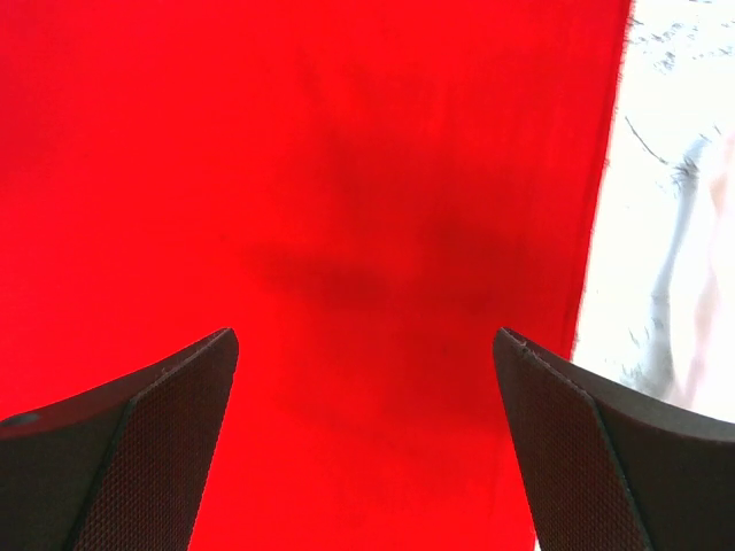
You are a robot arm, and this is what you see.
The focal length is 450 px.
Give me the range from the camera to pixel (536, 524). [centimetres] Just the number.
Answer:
11.2
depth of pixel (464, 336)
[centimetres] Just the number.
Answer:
21.3
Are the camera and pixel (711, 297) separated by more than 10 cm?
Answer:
Yes.
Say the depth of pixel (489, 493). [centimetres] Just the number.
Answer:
22.4
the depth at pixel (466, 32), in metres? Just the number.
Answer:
0.188
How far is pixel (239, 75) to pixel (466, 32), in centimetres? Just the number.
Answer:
10.5
